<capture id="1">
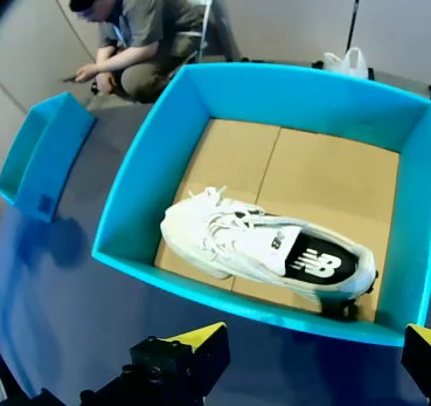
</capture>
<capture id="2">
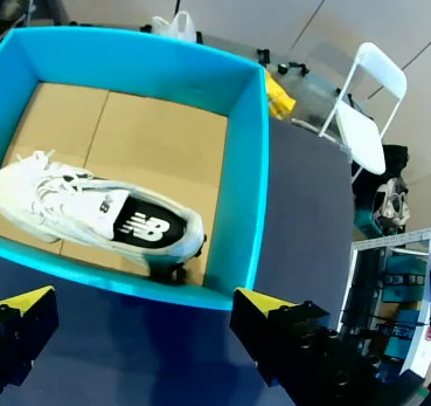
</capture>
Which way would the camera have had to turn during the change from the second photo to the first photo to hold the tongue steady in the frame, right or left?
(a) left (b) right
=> (b)
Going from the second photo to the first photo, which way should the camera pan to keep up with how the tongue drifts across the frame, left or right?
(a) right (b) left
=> (a)
